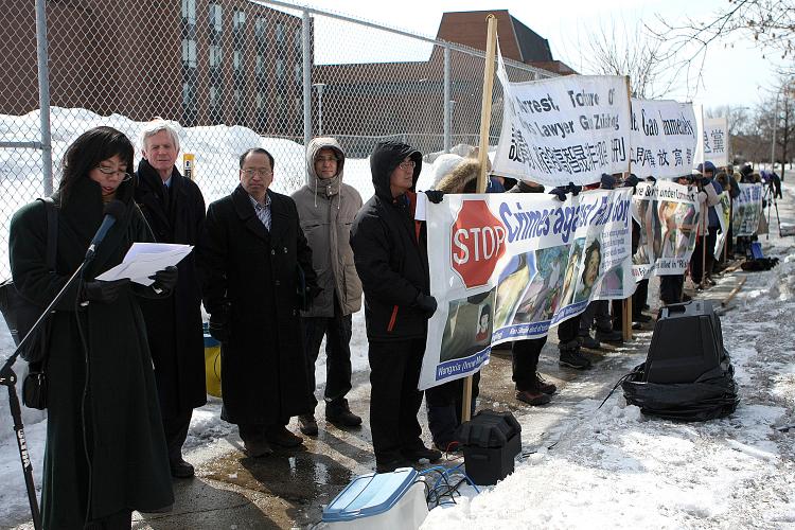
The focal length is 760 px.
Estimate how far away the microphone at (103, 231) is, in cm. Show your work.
Edges: (114, 199), (88, 264)
True size across the view ~ 28.7 cm
Apparent size = sqrt((114 - 88)**2 + (264 - 199)**2) = 70 px
Distance from the camera = focal length * true size / apparent size = 760 * 28.7 / 70 = 311.6 cm
